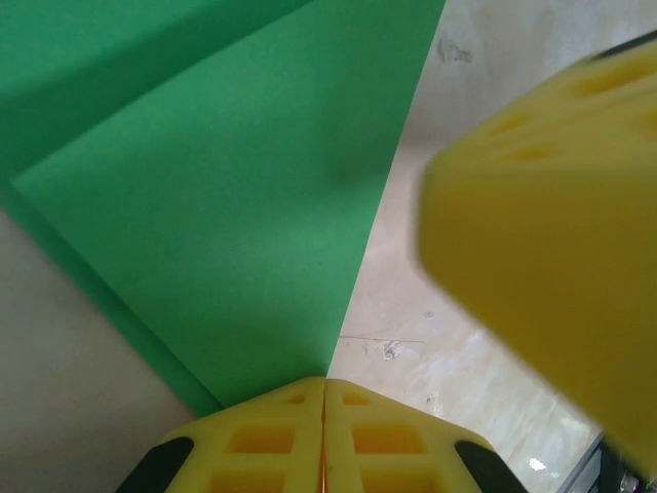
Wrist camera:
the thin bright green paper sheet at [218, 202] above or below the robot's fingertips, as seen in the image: above
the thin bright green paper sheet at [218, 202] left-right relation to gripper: left
